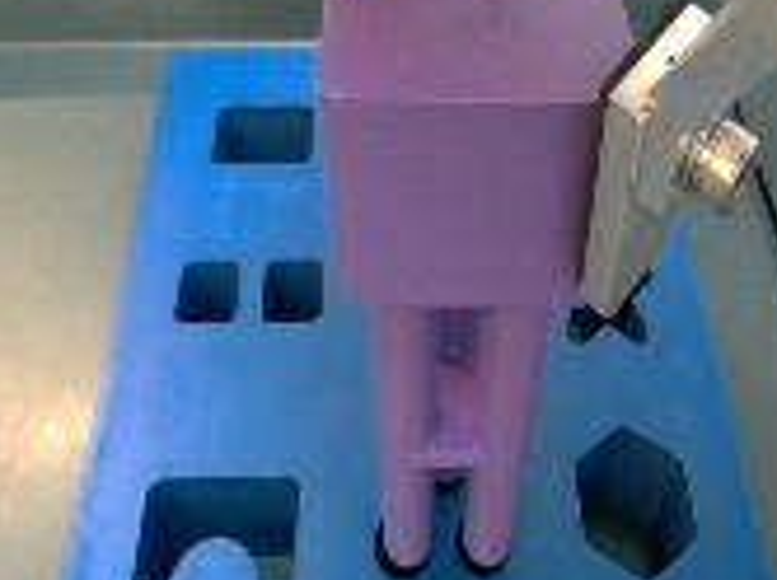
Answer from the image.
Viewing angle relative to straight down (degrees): 39°
